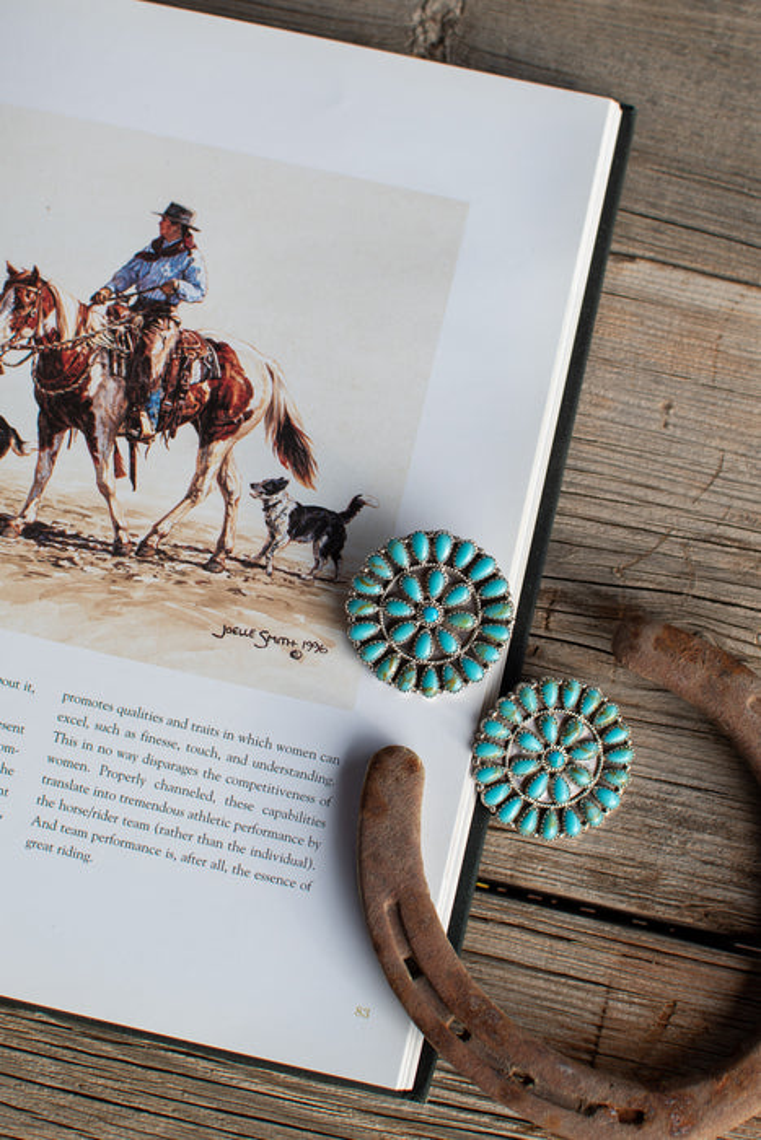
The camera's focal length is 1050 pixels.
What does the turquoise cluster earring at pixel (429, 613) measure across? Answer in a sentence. I'd put it at 1.6 inches.
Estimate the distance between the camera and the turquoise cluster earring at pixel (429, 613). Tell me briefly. Estimated at 10.3 inches.
